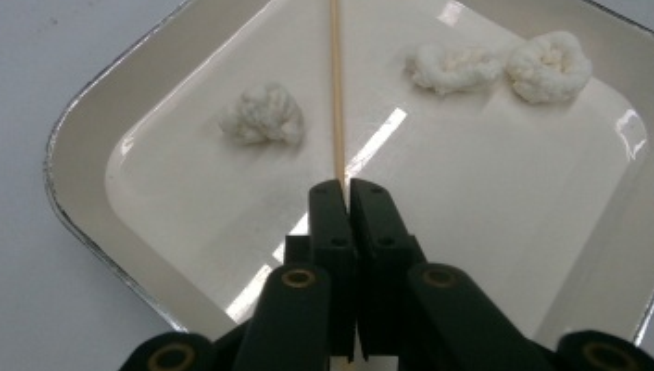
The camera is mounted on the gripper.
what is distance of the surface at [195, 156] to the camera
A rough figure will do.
around 12 centimetres
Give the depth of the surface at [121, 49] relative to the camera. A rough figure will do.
around 14 centimetres
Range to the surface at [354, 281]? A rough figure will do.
around 8 centimetres
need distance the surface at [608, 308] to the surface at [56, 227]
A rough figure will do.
around 15 centimetres
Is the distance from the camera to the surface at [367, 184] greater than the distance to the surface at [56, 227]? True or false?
false
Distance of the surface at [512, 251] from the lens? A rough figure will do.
around 12 centimetres
